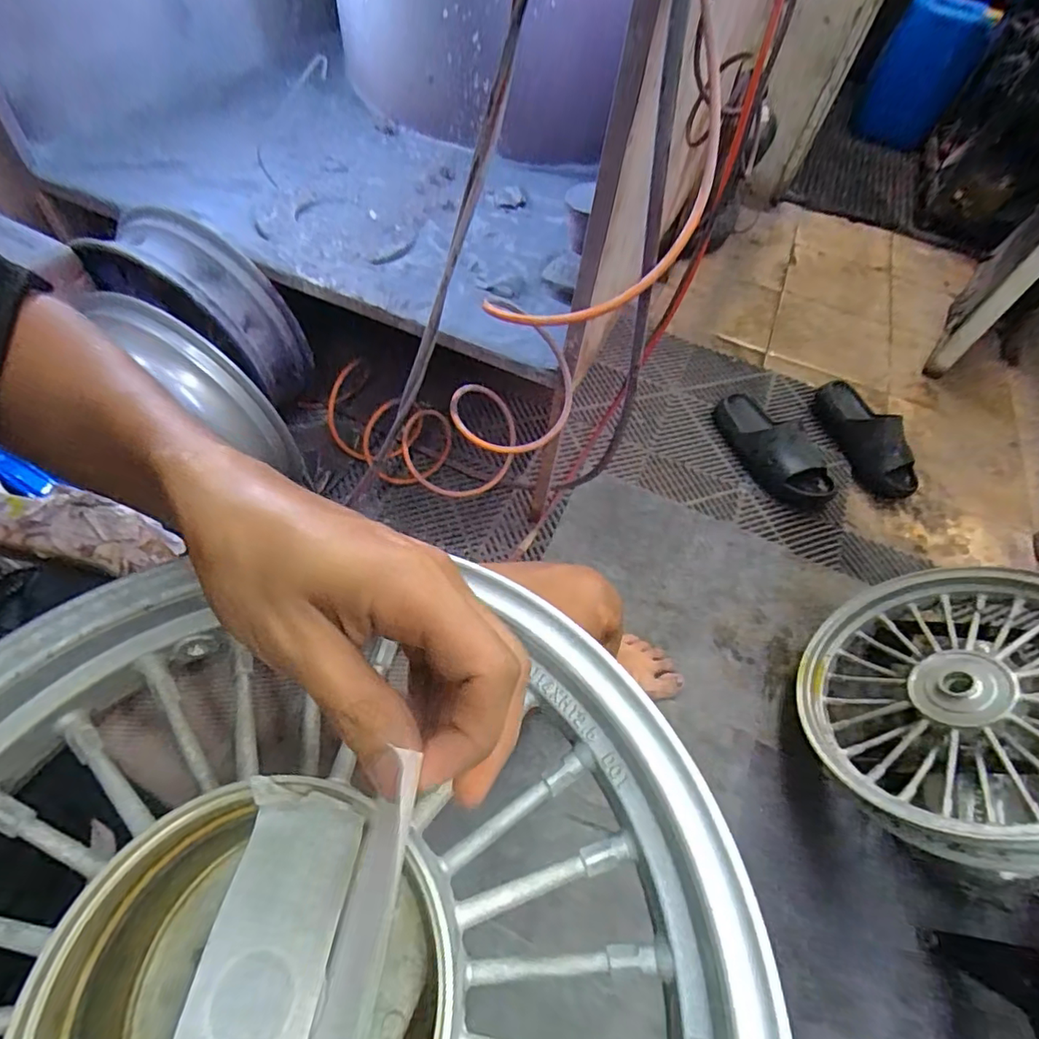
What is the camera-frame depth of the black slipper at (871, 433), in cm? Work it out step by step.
Edge pixels: (832, 380), (908, 497)
Physical size parallel to the image plane ≈ 28.8 cm
Apparent size = sqrt((908 - 832)^2 + (497 - 380)^2) = 140 px
Focal length ≈ 550 px
Depth = focal length * physical size / apparent size = 550 * 28.8 / 140 = 113.1 cm
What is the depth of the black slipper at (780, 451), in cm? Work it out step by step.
Edge pixels: (725, 396), (822, 508)
Physical size parallel to the image plane ≈ 29.5 cm
Apparent size = sqrt((822 - 725)^2 + (508 - 396)^2) = 148 px
Depth = focal length * physical size / apparent size = 550 * 29.5 / 148 = 109.6 cm
